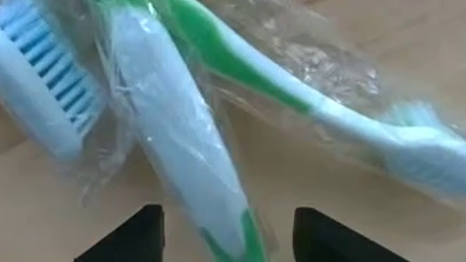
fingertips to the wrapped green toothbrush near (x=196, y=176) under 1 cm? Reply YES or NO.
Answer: NO
